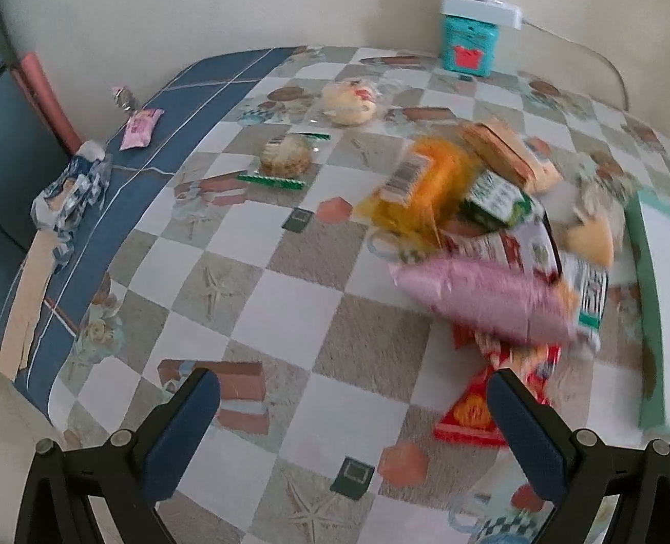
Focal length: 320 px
**Tell me whether the spot at (445, 208) is closer to the camera than the spot at (152, 231). Reply YES or NO.**
YES

**Depth estimate for the spot at (467, 463), please. [centimetres] Number only.**
15.5

**Camera-wise, the spot at (353, 275) or the spot at (470, 470), which is closer?**
spot at (470, 470)

